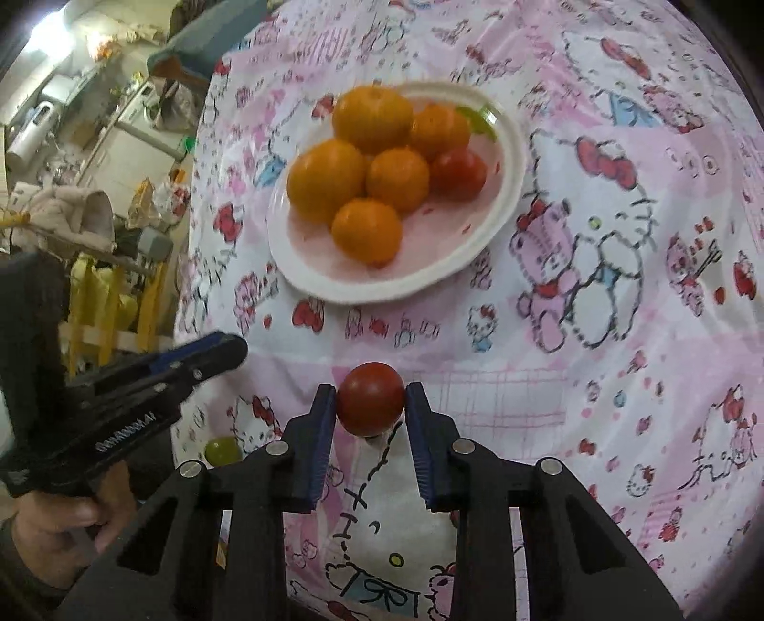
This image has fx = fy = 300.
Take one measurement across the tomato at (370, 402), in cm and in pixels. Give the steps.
Actual size ≈ 3.3 cm
Edges: (370, 362), (370, 437)
Apparent size = 437 - 362 = 75 px
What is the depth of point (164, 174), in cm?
185.8
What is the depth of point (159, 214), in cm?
151.5
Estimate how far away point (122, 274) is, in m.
1.141
